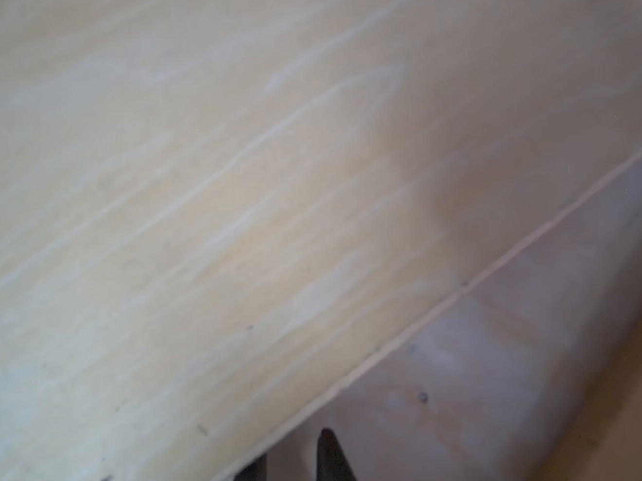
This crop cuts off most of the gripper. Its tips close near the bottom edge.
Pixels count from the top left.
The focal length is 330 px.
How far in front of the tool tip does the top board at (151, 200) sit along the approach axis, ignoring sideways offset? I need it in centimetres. The top board at (151, 200): 1.7 centimetres.
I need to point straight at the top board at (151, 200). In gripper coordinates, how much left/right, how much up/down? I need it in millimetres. Go 33 millimetres to the left and 67 millimetres up.
